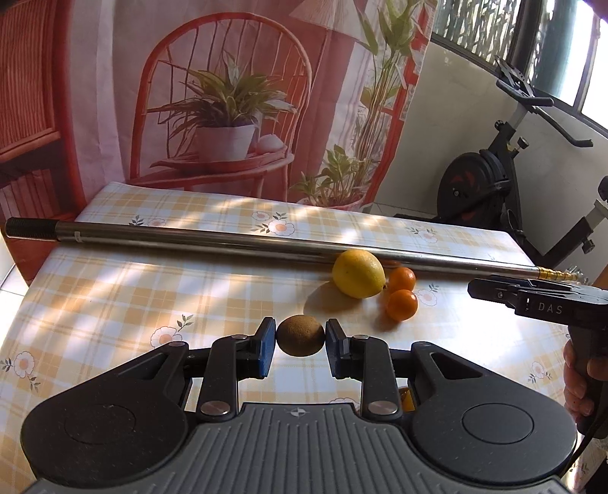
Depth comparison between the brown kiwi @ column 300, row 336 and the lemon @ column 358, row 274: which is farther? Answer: The lemon is the more distant one.
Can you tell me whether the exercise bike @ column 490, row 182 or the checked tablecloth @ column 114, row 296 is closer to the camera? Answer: the checked tablecloth
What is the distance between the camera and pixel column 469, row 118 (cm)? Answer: 123 centimeters, roughly.
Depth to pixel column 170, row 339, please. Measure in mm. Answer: The camera is 246 millimeters from pixel column 170, row 339.
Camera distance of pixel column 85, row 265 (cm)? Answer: Depth: 28 centimeters.
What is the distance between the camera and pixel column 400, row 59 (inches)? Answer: About 28 inches from the camera.
